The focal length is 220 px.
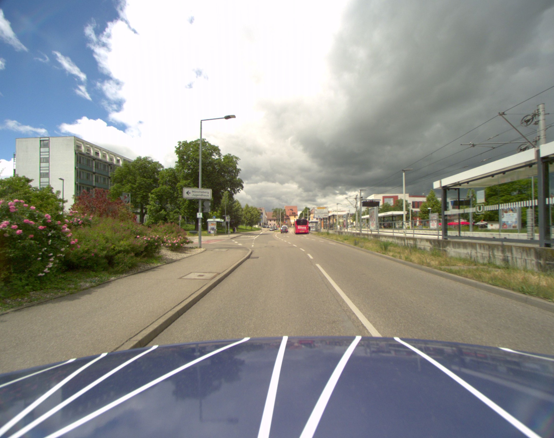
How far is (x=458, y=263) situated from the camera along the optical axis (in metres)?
7.80

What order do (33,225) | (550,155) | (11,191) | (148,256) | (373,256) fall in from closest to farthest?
1. (33,225)
2. (550,155)
3. (11,191)
4. (148,256)
5. (373,256)

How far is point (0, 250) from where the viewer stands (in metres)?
4.15

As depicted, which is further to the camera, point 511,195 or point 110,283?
point 511,195

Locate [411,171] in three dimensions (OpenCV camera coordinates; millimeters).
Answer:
(7946, -2738, 12521)

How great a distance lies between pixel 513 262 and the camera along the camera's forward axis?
584cm

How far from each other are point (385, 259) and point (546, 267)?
4.70 meters

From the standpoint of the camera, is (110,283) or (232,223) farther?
(232,223)

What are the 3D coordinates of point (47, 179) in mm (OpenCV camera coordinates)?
(-45837, -7777, 45734)

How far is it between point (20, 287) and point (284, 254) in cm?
997

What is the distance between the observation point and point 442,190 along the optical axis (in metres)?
9.08

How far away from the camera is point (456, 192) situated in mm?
8911

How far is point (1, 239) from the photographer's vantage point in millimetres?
3894

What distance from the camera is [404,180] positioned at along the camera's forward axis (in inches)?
498

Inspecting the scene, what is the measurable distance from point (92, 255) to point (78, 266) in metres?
0.38

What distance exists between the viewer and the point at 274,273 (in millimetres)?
7649

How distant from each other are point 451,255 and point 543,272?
3194mm

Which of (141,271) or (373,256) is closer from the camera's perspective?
(141,271)

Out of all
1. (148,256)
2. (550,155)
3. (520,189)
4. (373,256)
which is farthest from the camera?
(520,189)

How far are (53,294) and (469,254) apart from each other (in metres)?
12.1

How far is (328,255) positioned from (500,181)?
24.5 ft

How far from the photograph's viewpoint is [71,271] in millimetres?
5761

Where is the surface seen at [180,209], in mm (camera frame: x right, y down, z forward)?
(-18319, -1676, 42439)
